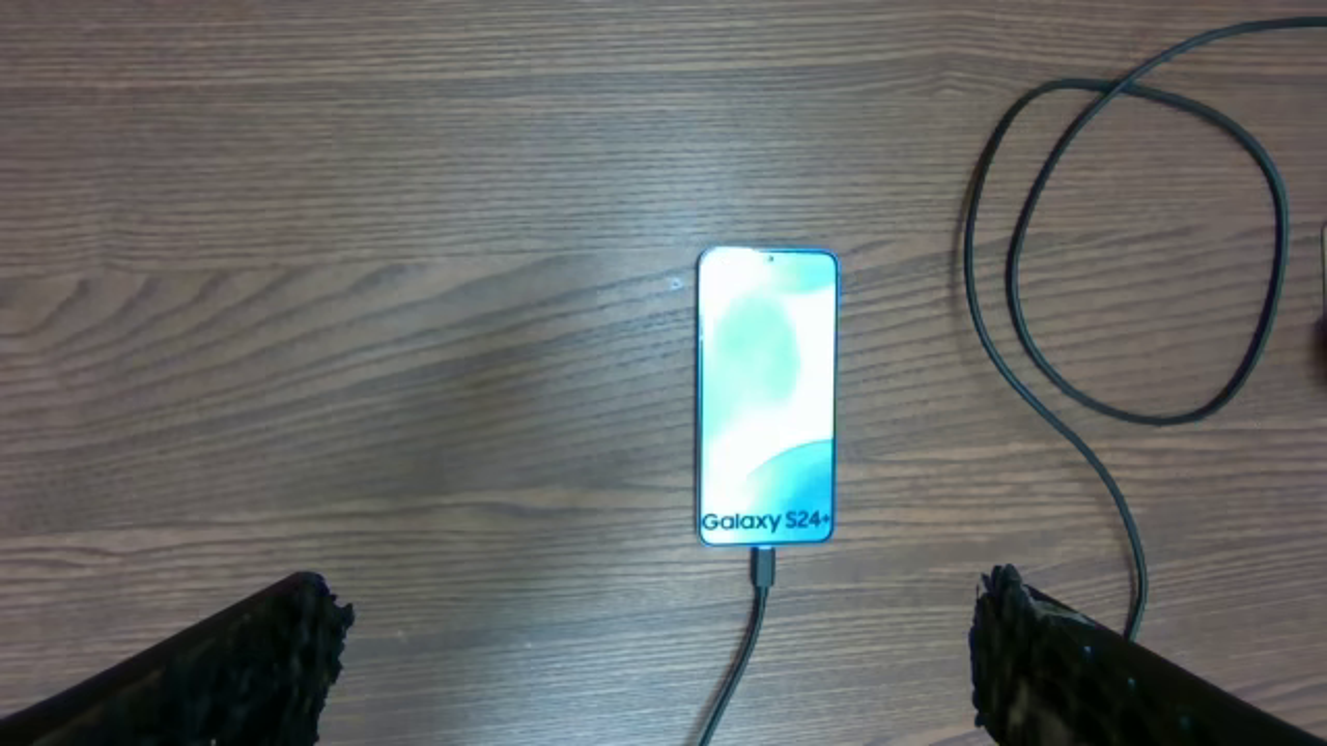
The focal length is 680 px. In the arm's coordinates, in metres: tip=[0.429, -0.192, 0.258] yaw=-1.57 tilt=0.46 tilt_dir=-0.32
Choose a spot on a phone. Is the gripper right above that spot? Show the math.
Phone: pixel (768, 289)
Where the gripper would land: (586, 427)
Gap right in the picture ≈ 0.094 m
Gap up in the picture ≈ 0.074 m
Picture right, in the arm's axes = (cos(yaw), sin(yaw)) = (cos(-1.57), sin(-1.57)) = (0.001, -1.000)
Picture up, in the arm's axes = (-sin(yaw), cos(yaw)) = (1.000, 0.001)
Move = gap right × picture right + gap up × picture up = 0.094 × (0.001, -1.000) + 0.074 × (1.000, 0.001) = (0.074, -0.094) m
Target = tip + move = (0.429, -0.192) + (0.074, -0.094) = (0.503, -0.286) m
Length of the move = √(0.074² + (-0.094)²) = 0.120 m
Lined up (within 0.02 m)? 0.120 ≥ 0.02, so no
